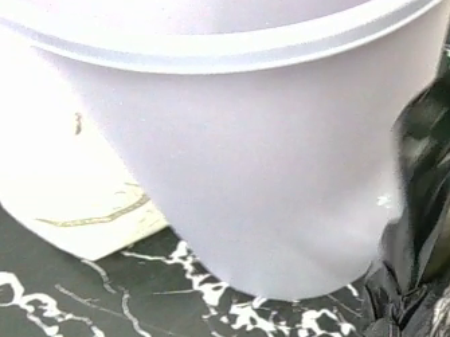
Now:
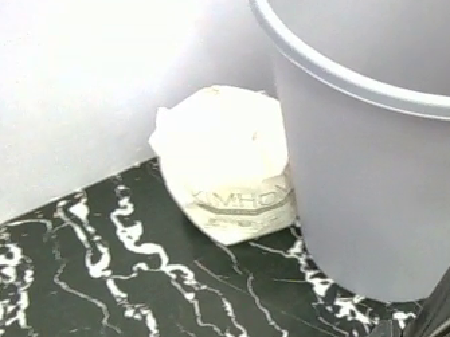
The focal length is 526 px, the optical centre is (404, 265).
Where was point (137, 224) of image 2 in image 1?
out of view
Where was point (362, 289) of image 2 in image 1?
[261, 289]
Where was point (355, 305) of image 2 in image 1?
[255, 310]
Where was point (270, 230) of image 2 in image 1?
[144, 234]
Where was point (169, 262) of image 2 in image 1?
[25, 292]
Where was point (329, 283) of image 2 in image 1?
[223, 288]
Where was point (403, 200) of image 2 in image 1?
[242, 187]
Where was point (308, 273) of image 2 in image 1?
[196, 279]
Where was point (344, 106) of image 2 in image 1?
[83, 73]
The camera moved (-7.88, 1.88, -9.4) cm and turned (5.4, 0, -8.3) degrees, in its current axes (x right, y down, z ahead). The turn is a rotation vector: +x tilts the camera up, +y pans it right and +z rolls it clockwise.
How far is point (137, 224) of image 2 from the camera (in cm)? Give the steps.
Same point in image 1: out of view, so can't triangulate
Depth ≈ 52.6 cm
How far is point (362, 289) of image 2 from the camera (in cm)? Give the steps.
Same point in image 1: (261, 289)
Lens distortion: small
Without the rotation = (261, 289) rotated by (-5.4, 0, 8.3) degrees = (254, 318)
Shift in x = 254 − 362 = -108 px
Pixels from centre = 254 − 404 = -150 px
Depth = (focal length × move right − pixels from centre × move ahead) / shift = (526 × (-7.88) − (-150) × (-9.4)) / (-108) = (-4144.88 − 1410) / (-108) = -5554.88 / (-108) = 51.4 cm
